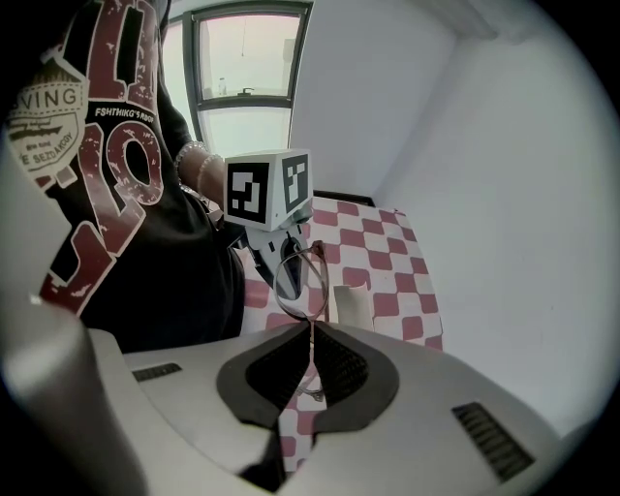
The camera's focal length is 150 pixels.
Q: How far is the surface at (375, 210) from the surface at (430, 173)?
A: 83.2 cm.
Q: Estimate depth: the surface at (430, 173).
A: 86.6 cm.
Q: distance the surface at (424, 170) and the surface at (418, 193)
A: 19.7 cm.
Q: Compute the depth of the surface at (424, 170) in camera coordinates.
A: 91.4 cm.
